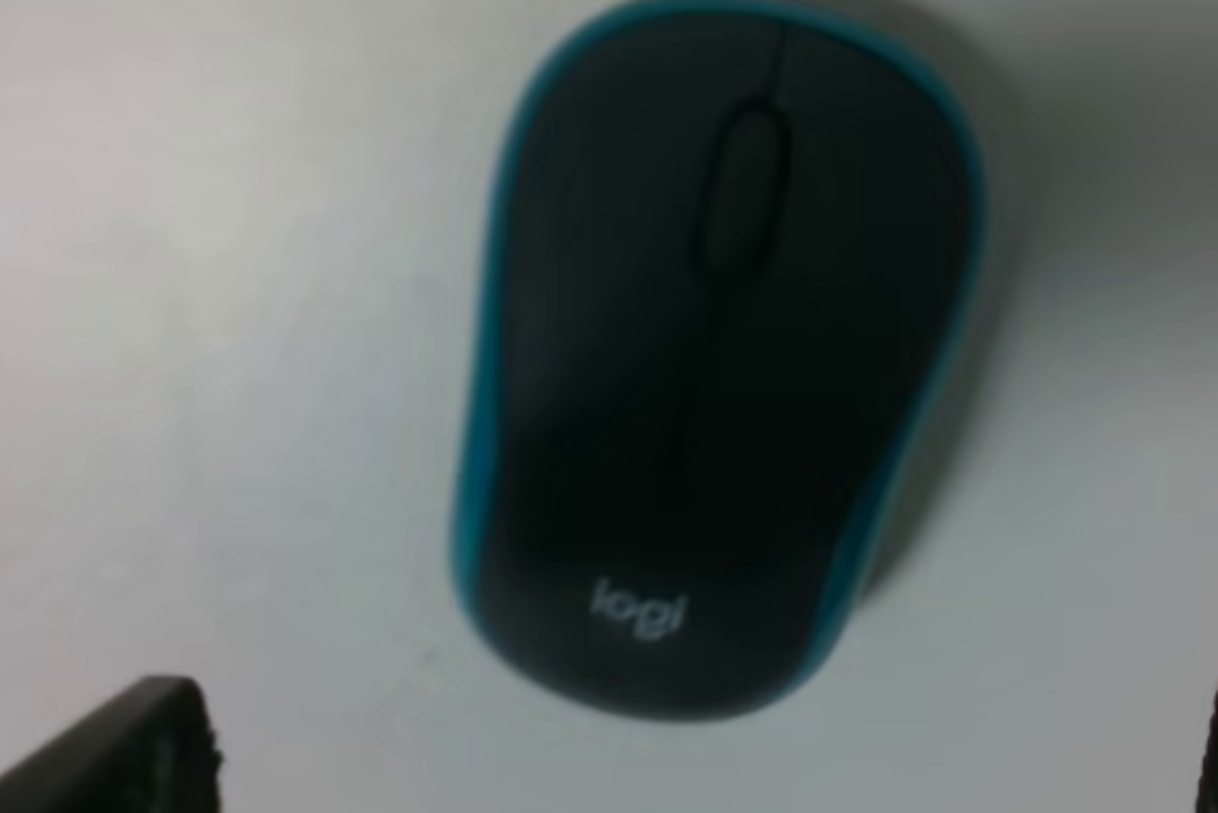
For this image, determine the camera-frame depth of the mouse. About 145 mm.
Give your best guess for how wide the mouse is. About 57 mm.
